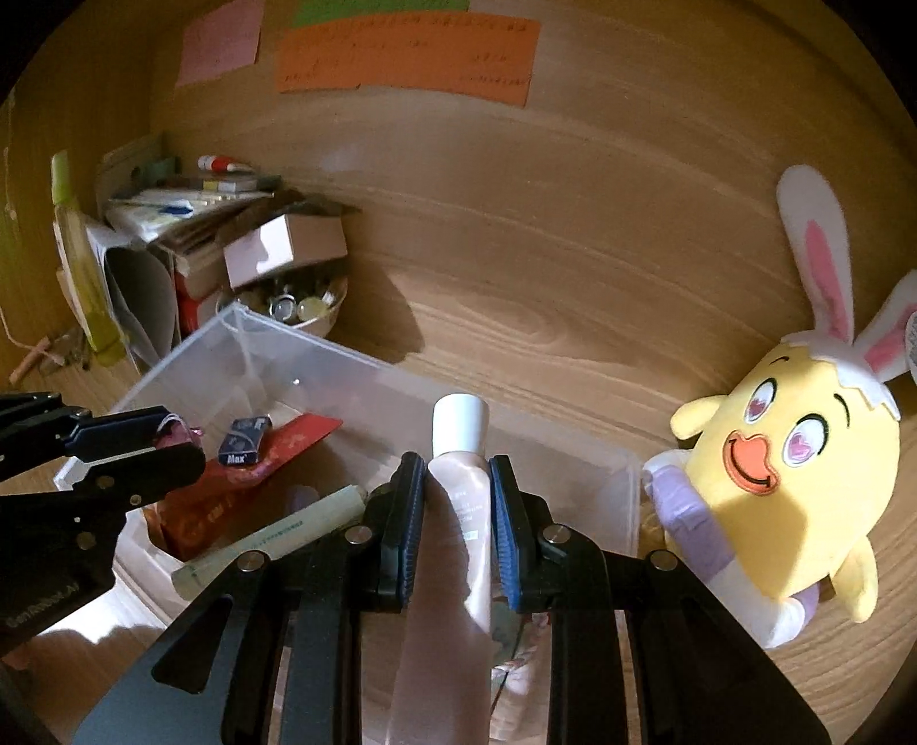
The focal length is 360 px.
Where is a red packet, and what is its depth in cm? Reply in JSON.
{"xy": [192, 516], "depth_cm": 12.7}
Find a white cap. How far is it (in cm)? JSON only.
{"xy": [459, 415], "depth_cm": 12.4}
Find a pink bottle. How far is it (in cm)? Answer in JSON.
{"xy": [459, 508], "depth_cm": 10.2}
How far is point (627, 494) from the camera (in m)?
0.151
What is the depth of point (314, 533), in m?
0.145
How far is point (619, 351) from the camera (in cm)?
24.5
